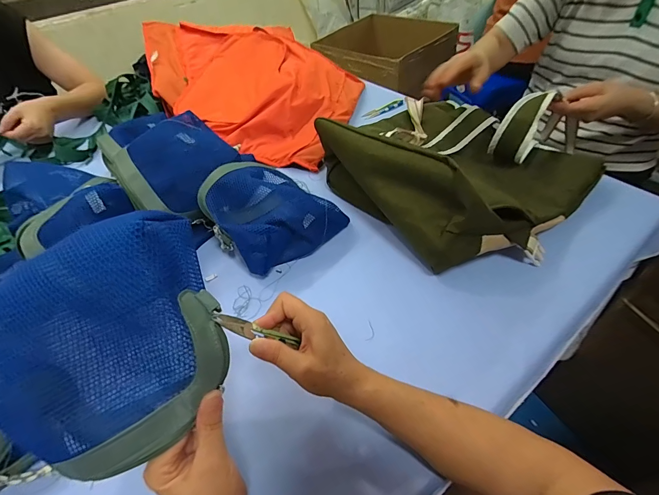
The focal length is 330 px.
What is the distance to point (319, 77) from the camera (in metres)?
0.813

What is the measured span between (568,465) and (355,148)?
0.438 meters

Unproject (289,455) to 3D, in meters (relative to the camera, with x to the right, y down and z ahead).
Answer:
(-0.043, 0.223, 0.359)

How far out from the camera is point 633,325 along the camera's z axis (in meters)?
0.666

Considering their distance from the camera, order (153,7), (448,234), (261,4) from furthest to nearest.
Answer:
(261,4), (153,7), (448,234)

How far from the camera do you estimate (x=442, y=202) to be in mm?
440

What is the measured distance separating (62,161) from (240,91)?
1.483 ft

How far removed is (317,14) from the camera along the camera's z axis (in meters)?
2.221

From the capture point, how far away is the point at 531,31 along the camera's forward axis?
0.805 meters

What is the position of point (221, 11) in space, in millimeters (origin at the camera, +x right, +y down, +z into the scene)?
(-606, -1329, 1879)

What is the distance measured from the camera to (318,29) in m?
2.273

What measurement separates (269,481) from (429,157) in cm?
42.2

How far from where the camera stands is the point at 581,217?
0.542 m

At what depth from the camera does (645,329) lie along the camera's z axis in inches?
25.44

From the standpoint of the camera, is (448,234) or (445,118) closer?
(448,234)

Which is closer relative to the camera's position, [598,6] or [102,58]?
[598,6]

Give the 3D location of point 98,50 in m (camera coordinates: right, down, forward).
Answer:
(-1.189, -1.013, 1.717)

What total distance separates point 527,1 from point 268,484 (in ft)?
3.493

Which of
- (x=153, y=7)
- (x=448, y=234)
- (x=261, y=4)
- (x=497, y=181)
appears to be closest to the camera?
(x=448, y=234)

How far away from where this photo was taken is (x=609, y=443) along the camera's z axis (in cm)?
80.0

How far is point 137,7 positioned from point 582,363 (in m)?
2.369

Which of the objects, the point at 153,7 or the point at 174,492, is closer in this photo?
the point at 174,492

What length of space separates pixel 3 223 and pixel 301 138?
0.597 meters
